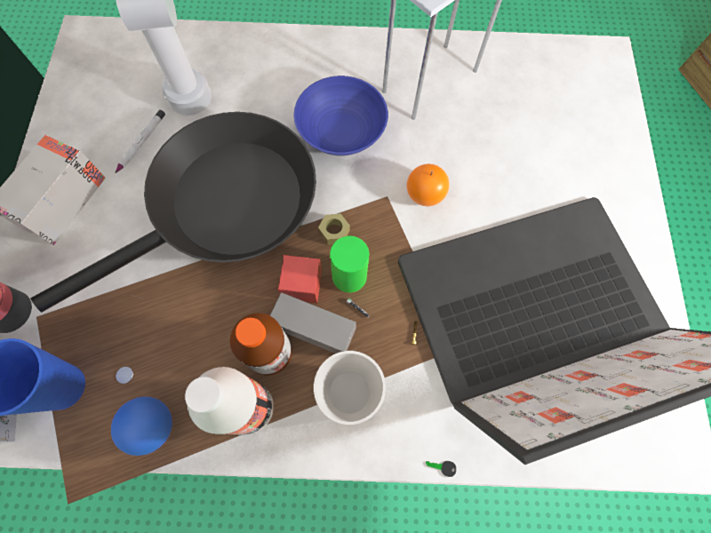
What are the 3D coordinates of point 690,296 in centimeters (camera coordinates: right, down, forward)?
(95.0, 8.5, 134.9)

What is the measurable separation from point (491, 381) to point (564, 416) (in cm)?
15.1

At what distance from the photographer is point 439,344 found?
2.056ft

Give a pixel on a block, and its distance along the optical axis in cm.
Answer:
(300, 278), 61.7 cm

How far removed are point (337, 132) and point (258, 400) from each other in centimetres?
43.4

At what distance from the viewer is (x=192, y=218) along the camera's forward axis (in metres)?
0.692

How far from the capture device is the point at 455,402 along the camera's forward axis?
599 mm

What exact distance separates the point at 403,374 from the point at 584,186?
401 millimetres

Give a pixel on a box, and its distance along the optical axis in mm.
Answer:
(49, 189), 629 mm

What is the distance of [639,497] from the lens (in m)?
1.170

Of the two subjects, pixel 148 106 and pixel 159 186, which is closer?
pixel 159 186

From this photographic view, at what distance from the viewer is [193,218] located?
69.2 cm

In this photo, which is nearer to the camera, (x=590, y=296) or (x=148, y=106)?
(x=590, y=296)

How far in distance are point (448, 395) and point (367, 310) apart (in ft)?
0.504

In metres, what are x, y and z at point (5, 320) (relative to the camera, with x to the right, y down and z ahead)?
(-0.449, 0.069, 0.609)

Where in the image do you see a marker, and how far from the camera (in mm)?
[139, 140], 729 mm

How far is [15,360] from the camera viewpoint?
21.96 inches

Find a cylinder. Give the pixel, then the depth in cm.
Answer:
(349, 263), 58.3 cm

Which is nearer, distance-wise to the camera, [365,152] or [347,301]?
[347,301]

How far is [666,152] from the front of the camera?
1511 millimetres

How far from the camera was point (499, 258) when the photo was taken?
669mm
